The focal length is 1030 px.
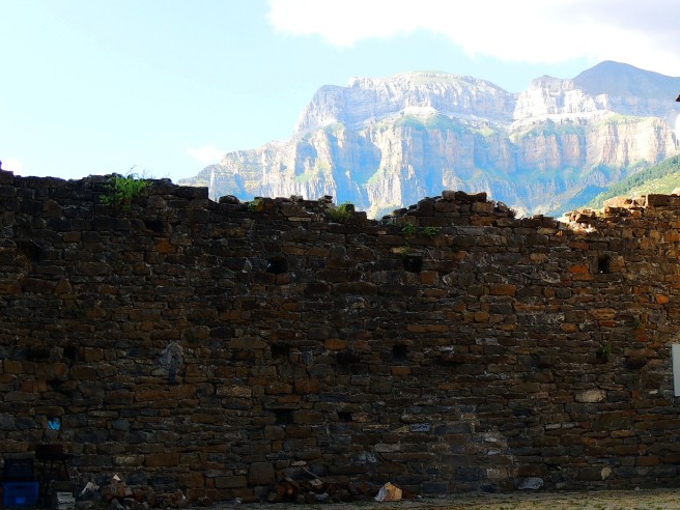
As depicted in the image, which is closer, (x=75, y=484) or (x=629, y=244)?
(x=75, y=484)

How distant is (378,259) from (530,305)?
6.87 ft

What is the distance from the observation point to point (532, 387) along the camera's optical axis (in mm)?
12957

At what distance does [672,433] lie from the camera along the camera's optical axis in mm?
13381

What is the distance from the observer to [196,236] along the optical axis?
1218 cm

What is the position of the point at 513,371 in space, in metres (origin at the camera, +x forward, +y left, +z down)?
(12.94, -2.20, 1.48)

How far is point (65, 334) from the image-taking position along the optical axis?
1153 cm

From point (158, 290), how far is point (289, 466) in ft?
8.32

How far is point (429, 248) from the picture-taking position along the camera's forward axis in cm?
1303

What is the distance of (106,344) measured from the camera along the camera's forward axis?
458 inches

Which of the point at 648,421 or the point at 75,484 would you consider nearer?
the point at 75,484

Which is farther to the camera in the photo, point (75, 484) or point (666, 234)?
point (666, 234)

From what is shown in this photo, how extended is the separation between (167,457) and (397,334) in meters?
3.11

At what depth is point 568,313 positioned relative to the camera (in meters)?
13.3

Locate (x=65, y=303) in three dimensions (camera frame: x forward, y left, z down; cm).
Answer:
(1159, 303, 53)

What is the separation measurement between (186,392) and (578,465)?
5043mm

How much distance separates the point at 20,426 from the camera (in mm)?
11202

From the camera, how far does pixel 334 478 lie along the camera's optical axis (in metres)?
12.1

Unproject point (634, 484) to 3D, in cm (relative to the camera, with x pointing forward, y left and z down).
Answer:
(1305, -380, 296)

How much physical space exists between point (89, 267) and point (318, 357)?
111 inches

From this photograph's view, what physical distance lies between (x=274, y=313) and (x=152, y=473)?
2277 mm
